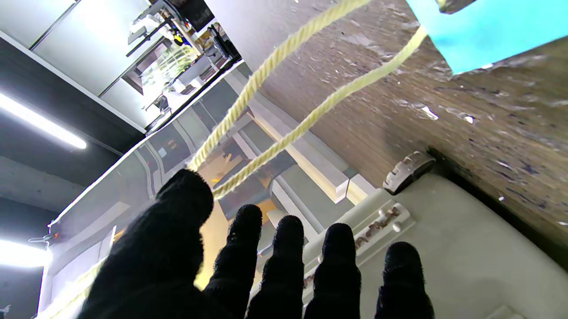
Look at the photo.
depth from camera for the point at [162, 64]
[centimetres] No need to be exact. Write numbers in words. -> three hundred fifty centimetres
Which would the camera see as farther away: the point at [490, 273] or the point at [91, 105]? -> the point at [91, 105]
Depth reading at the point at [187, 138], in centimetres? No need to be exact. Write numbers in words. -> ninety-seven centimetres
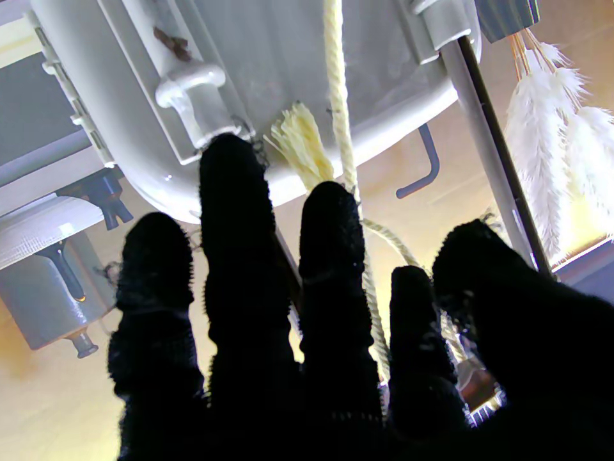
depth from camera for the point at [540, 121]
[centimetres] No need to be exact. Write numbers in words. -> forty centimetres
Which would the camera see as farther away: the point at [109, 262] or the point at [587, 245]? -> the point at [587, 245]
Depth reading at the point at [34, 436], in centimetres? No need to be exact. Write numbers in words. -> thirty-five centimetres
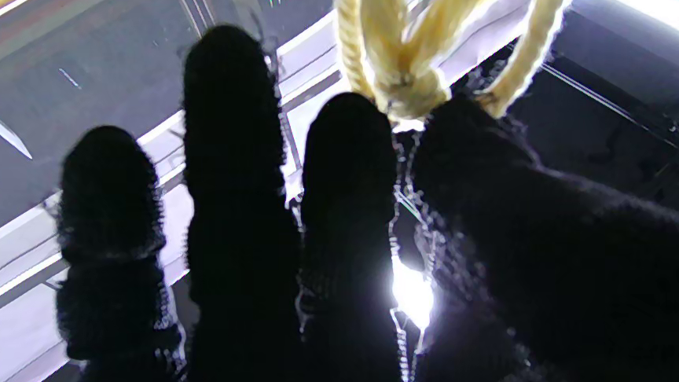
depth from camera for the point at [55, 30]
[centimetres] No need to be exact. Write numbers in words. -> thirty-nine centimetres
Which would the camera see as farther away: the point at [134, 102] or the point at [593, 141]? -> the point at [593, 141]
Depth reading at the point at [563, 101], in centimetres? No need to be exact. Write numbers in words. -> two hundred fifty-nine centimetres
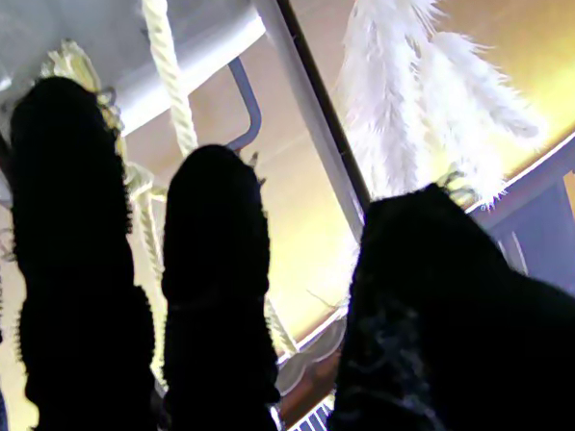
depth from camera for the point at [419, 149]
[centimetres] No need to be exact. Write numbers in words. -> fifty-two centimetres
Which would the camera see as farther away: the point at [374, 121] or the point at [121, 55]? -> the point at [374, 121]
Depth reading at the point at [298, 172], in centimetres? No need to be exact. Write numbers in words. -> fifty-one centimetres
